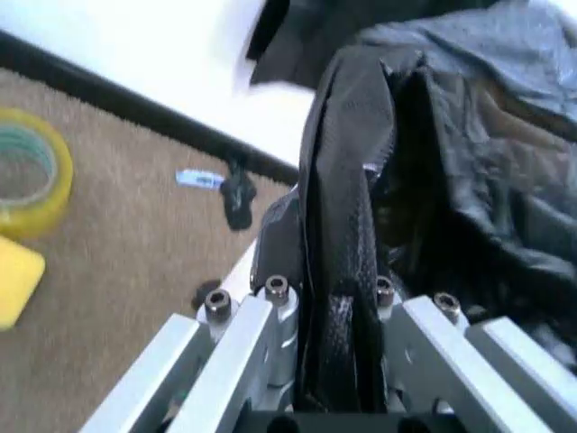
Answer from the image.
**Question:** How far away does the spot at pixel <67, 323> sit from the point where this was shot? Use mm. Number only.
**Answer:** 376

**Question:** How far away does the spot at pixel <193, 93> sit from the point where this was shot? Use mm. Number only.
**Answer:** 489

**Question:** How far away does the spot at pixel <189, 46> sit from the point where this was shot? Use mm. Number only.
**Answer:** 428

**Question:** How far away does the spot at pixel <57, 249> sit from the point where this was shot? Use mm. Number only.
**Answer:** 395

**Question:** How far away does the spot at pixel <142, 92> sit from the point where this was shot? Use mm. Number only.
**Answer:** 477

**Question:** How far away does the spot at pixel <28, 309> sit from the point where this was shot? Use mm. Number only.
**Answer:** 356

